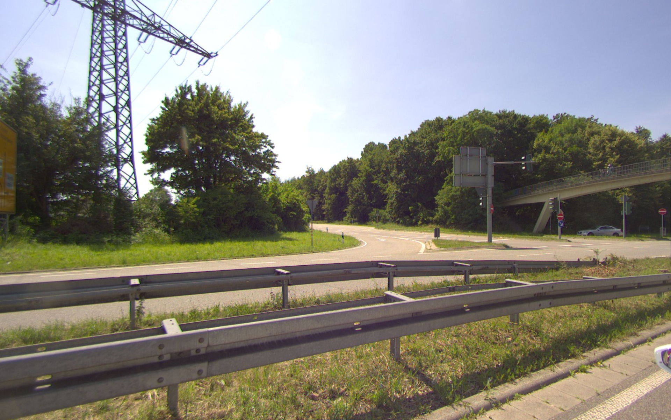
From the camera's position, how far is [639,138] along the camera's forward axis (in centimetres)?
5052

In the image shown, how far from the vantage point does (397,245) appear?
74.9ft

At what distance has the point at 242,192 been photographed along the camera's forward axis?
29350mm

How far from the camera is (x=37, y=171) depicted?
1957cm

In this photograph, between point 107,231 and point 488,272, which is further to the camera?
point 107,231

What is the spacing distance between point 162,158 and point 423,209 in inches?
1825

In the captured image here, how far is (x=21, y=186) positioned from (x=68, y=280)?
15.7 m

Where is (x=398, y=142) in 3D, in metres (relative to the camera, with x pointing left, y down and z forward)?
(-13.68, -15.04, 77.56)

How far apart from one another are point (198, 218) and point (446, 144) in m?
42.9

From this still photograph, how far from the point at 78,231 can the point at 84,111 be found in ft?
26.4

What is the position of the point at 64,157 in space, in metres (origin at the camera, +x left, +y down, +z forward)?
(15.18, -2.91, 19.06)

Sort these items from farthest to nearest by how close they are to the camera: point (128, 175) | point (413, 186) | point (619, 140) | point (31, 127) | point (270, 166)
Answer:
1. point (413, 186)
2. point (619, 140)
3. point (270, 166)
4. point (128, 175)
5. point (31, 127)

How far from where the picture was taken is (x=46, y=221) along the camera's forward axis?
20502 mm

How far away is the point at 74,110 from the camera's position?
66.3 ft

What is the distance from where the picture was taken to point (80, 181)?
1926 centimetres

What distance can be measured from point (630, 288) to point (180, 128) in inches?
1003

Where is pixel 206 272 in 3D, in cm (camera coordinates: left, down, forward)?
(392, 170, 1022)

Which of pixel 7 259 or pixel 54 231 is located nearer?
pixel 7 259

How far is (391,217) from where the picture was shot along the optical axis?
249 ft

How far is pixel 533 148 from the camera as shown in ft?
177

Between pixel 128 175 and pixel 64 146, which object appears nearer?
pixel 64 146

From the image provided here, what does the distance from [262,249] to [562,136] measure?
55.6 m

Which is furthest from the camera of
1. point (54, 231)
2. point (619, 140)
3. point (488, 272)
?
point (619, 140)
